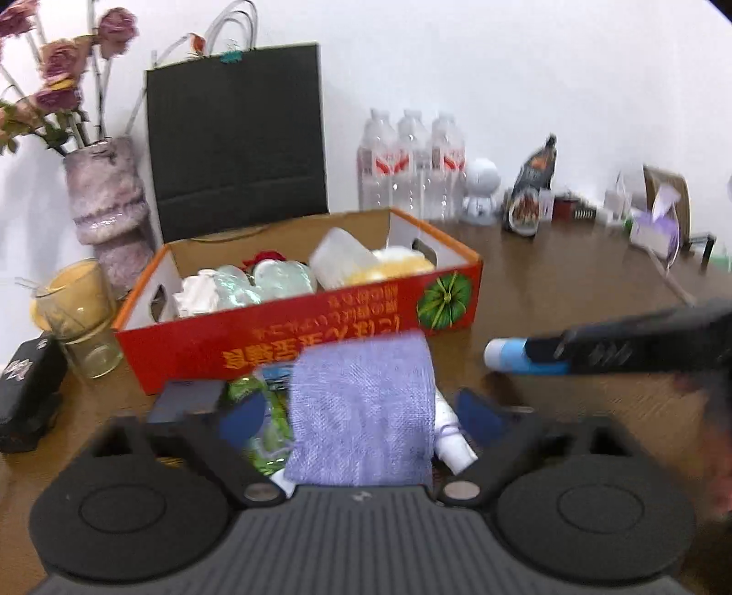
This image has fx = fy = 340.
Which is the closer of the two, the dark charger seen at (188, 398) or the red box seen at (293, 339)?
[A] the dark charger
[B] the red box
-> [A] the dark charger
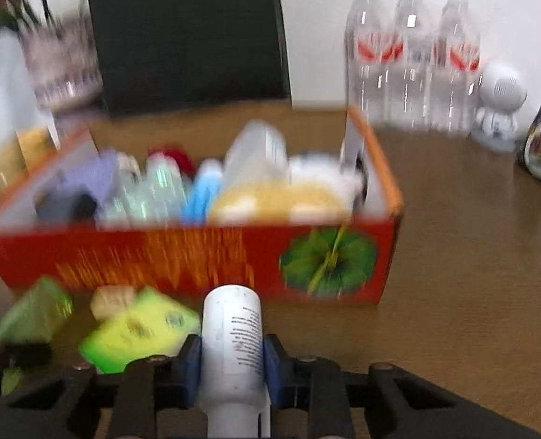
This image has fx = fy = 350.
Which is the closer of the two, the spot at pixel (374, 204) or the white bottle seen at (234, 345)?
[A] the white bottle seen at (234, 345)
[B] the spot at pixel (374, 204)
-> [A] the white bottle seen at (234, 345)
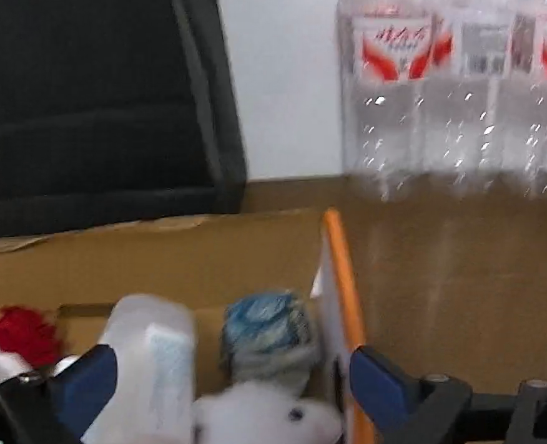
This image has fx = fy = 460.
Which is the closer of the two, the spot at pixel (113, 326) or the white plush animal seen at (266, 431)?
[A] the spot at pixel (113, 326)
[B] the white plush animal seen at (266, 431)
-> [B] the white plush animal seen at (266, 431)
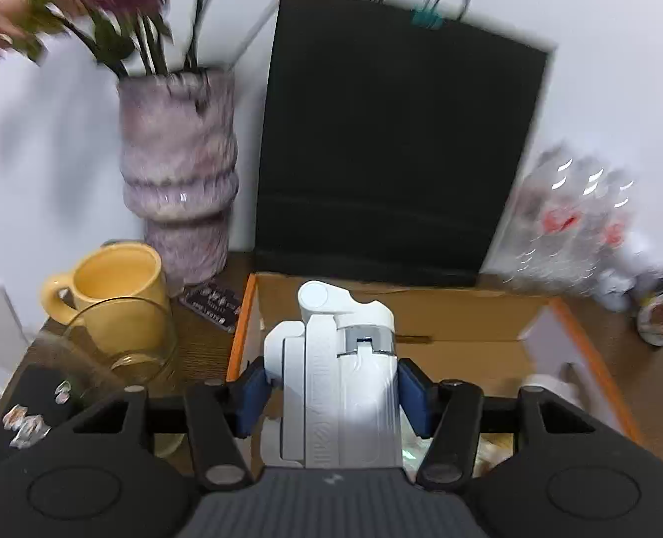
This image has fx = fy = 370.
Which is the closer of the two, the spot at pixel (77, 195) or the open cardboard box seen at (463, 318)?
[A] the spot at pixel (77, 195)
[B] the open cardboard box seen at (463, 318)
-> [B] the open cardboard box seen at (463, 318)
